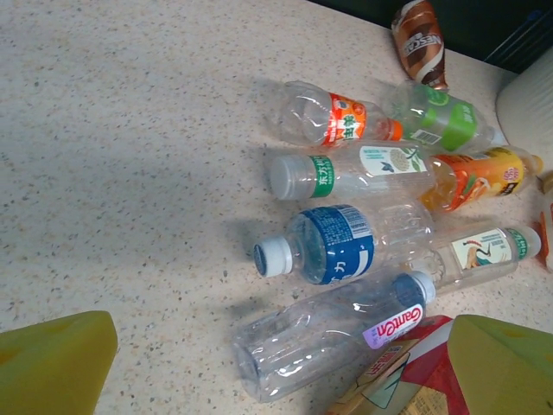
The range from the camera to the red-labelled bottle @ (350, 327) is 0.24 meters.
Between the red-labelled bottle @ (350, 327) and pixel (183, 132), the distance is 0.23 meters.
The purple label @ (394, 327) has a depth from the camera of 0.26 meters.
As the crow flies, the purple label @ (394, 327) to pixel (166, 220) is 0.20 meters.
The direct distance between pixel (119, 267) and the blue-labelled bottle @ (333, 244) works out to 0.16 meters.
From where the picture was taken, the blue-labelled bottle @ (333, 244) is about 0.25 meters away.
